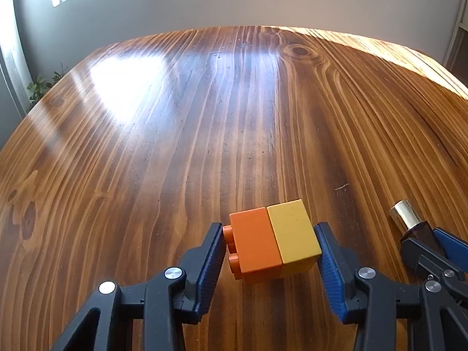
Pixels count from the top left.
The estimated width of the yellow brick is 18 mm.
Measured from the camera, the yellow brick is 105 mm away.
